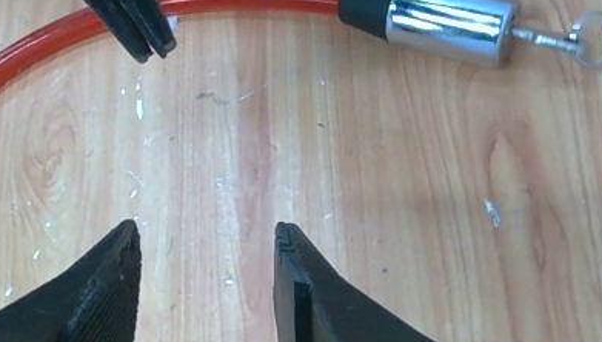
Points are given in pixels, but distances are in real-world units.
how far between point (204, 124) and point (227, 137)
Answer in a sentence. The vector from point (204, 124) to point (227, 137) has a length of 1.3 centimetres.
Which of these two is further from the camera: point (467, 157), point (204, 124)? Answer in a sentence. Between point (467, 157) and point (204, 124), the object deeper in the scene is point (204, 124).
how far away is point (0, 191) from the camera in this shot
Tell me briefly. The distance from the camera to point (0, 191) is 30.2 centimetres.
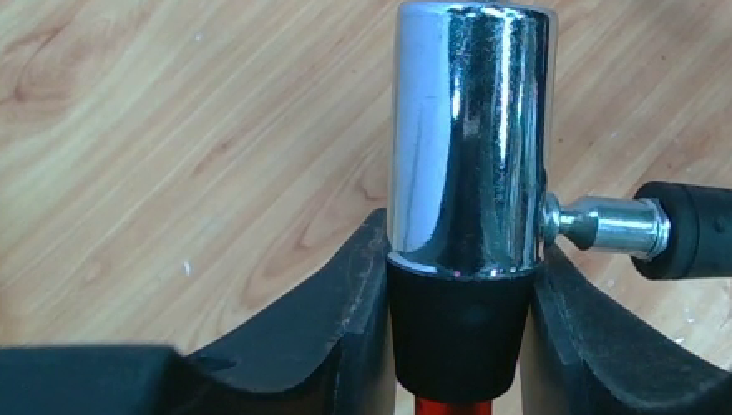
how far between point (455, 384) and point (596, 332)
Answer in a sentence. The vector from point (455, 384) to point (596, 332) has a length of 3.3 centimetres.
Which of these two is further from the camera: point (455, 384), point (173, 126)? Answer in a sentence. Between point (455, 384) and point (173, 126), the object deeper in the scene is point (173, 126).
how far away is point (249, 291) from the camera in this shot
Tell me briefly. The distance from the camera to point (249, 291) is 36.5 centimetres.
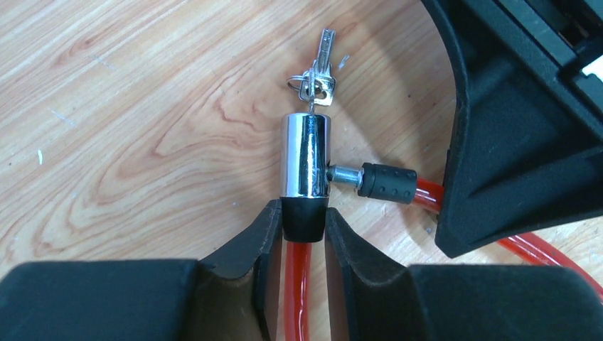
how far between point (82, 172) and point (56, 175)
Answer in a sentence. The vector from point (82, 172) to point (56, 175) has a length of 1.3 centimetres.
Which of these two is further from the camera: point (70, 46), point (486, 165)? Answer in a sentence. Between point (70, 46) and point (486, 165), the object deeper in the scene is point (70, 46).
how far away is point (540, 38) from the camera in this shot
Tell me briefly. The distance from the camera to point (540, 38) is 8.4 centimetres.
